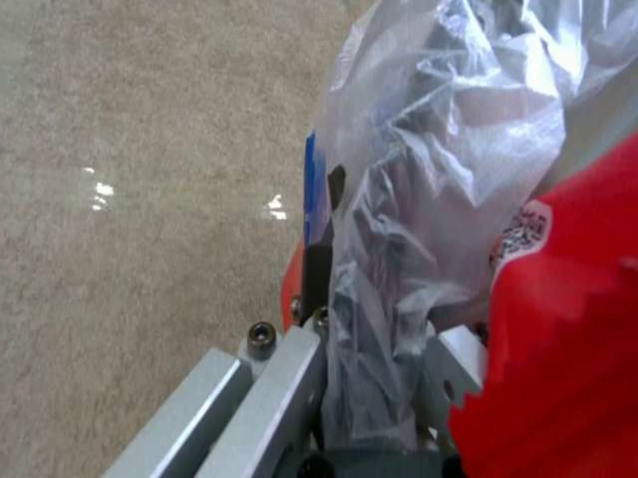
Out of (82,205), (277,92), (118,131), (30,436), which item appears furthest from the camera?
(277,92)

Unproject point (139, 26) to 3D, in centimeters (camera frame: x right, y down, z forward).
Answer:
(-27.3, -24.2, 48.9)

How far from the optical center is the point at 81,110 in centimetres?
40.7

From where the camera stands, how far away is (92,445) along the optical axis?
0.958ft

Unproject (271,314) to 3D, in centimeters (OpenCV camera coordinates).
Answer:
(-5.8, 6.8, 39.2)

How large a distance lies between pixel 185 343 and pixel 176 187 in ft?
0.50

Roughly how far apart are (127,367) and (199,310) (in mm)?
80

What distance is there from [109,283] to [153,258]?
48 mm

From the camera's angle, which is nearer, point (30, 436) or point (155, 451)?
point (155, 451)

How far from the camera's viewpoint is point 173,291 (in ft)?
1.20

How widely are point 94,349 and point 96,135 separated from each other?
20.5cm

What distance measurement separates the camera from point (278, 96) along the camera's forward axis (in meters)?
0.53

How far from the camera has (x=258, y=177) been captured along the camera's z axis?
0.46 m

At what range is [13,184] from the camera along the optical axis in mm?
349

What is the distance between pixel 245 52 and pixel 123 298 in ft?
1.17

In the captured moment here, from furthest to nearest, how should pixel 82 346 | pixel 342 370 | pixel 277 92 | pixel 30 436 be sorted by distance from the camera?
pixel 277 92
pixel 82 346
pixel 30 436
pixel 342 370

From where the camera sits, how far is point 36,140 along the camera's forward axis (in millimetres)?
374

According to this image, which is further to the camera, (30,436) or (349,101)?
(30,436)

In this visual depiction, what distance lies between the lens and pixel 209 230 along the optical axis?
1.330 ft

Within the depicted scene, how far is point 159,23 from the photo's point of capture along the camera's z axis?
505mm

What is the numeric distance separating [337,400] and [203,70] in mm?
504

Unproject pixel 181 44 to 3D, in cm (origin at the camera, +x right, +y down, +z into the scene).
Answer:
(-21.6, -22.7, 50.3)

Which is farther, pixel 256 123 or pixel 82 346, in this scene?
pixel 256 123
